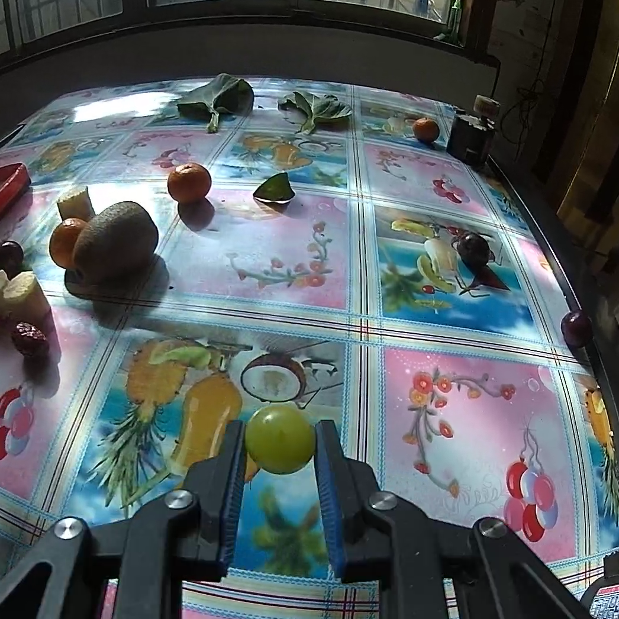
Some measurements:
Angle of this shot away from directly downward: 42 deg
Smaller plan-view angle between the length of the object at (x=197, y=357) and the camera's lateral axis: 4 deg
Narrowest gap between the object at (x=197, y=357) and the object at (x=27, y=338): 2.5 inches
